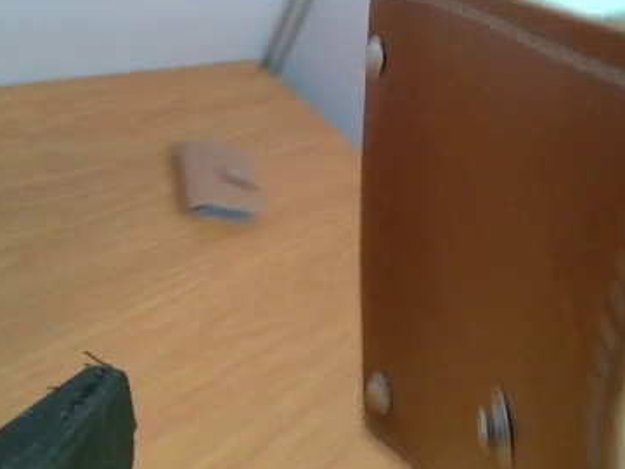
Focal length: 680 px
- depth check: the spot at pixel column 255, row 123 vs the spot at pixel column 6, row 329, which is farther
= spot at pixel column 255, row 123
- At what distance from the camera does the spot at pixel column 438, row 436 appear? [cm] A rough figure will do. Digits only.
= 13
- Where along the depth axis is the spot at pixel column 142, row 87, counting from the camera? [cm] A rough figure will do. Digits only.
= 80
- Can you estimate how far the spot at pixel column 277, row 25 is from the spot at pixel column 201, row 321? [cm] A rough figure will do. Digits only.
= 55
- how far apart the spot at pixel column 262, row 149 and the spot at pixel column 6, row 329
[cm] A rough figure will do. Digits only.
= 40
